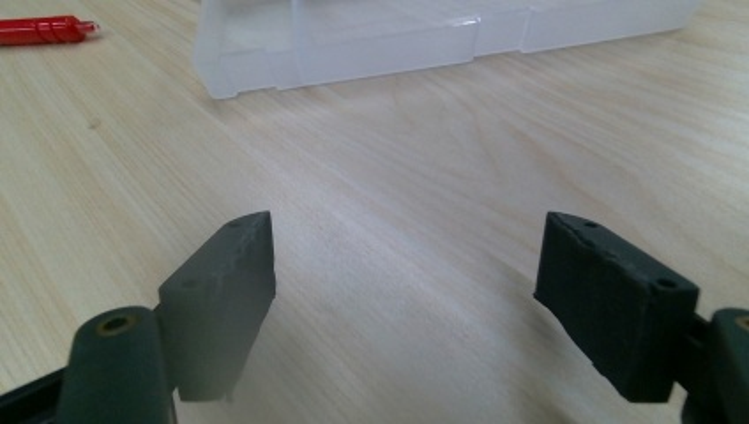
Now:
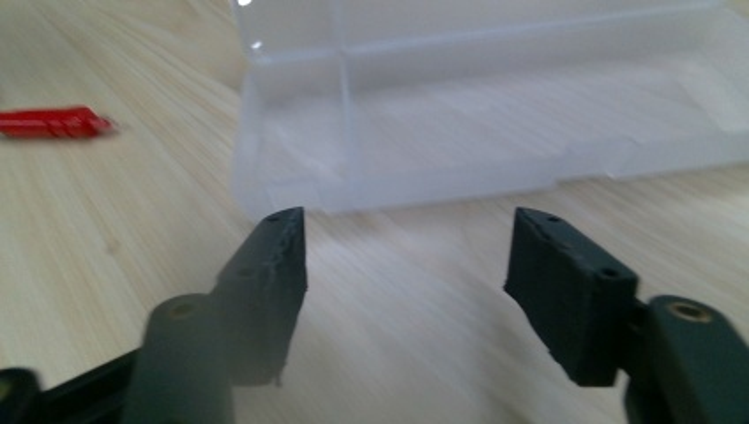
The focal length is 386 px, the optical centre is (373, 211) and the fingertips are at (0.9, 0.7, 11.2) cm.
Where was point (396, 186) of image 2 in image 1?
[337, 62]
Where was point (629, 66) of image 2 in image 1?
out of view
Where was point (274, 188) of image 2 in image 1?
[231, 59]
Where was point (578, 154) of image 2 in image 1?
[491, 30]
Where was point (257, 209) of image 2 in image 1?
[217, 83]
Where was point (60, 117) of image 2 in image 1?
[49, 23]
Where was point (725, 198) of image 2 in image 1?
[614, 63]
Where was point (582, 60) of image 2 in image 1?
out of view
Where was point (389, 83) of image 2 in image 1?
out of view
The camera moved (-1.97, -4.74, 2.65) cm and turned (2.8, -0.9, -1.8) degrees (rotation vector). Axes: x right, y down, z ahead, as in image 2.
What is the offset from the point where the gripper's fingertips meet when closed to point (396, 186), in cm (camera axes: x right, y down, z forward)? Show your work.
Match in image 1: (337, 62)
Lens distortion: small
Corrected for the turn = (337, 62) rotated by (-2.8, 0.9, 1.8) degrees = (348, 83)
Disparity in y = 83 - 186 = -103 px
Pixels from centre = 83 - 211 = -128 px
Depth = (focal length · move down - pixels from centre · move ahead) / disparity = (386 · (-4.74) - (-128) · 2.65) / (-103) = (-1829.64 - (-339.2)) / (-103) = -1490.44 / (-103) = 14.5 cm
Right of the camera = (x - centre x) · depth / focal length = (396 - 373) · 14.5 / 386 = 0.9 cm
Down from the camera = (y - centre y) · depth / focal length = (186 - 211) · 14.5 / 386 = -0.9 cm
Offset = (right, down, depth) - fingertips = (0.9, -0.9, 14.5) - (0.9, 0.7, 11.2) = (0.0, -1.6, 3.3) cm
Would the fingertips close on that exact spot? no
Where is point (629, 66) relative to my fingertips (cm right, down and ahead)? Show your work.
Match in image 1: out of view, so can't triangulate
Depth by eye ≈ 18.1 cm
Right of the camera ≈ 12.2 cm
Down from the camera ≈ -6.9 cm
Offset = (right, down, depth) - fingertips = (12.2, -6.9, 18.1) - (0.9, 0.7, 11.2) = (11.3, -7.6, 6.9) cm
Would the fingertips close on that exact spot? no
